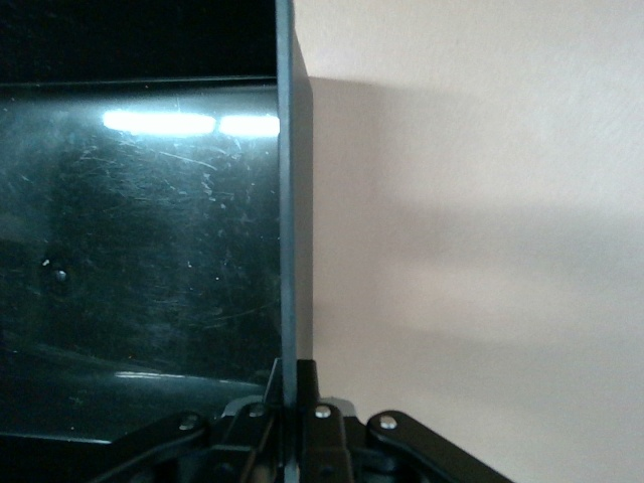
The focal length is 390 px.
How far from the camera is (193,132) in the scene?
201 mm

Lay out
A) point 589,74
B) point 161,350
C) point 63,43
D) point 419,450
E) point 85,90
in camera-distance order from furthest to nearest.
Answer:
1. point 161,350
2. point 85,90
3. point 589,74
4. point 63,43
5. point 419,450

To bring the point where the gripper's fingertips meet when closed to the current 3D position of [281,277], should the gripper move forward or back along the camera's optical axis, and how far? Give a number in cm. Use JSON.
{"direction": "back", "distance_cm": 4.9}

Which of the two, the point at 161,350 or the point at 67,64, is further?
the point at 161,350

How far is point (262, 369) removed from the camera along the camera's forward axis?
8.71 inches

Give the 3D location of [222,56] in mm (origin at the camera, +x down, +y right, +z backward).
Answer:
(-81, -44, -169)

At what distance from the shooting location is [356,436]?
0.368 feet

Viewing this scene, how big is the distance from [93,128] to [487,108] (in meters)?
0.204

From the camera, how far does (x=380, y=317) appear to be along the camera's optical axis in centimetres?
22.1

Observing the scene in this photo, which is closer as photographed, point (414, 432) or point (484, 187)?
point (414, 432)

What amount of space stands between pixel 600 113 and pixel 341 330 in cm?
17.1

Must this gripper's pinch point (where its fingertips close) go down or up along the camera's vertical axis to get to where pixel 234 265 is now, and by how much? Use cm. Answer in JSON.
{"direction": "up", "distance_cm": 4.8}

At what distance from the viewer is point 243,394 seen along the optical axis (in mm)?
224

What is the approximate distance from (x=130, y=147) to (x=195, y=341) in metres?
0.114

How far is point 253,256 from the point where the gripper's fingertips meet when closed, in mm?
76

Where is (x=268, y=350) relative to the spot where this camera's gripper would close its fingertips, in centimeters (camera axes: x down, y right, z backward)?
(0.1, -2.1, -5.6)

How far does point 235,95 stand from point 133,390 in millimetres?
182

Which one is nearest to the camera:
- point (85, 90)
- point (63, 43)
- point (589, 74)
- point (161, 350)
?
point (63, 43)

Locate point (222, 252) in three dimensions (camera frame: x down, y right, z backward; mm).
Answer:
(5, -56, -213)

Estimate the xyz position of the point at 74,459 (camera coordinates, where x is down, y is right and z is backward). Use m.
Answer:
(0.123, -0.142, -0.220)

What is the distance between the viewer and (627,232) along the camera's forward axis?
0.641ft

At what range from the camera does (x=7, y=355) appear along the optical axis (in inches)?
9.48

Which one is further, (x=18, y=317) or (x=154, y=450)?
(x=18, y=317)

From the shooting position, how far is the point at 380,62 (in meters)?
0.189

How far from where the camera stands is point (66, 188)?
216 mm

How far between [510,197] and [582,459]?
0.539 feet

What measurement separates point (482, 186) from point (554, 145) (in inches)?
1.52
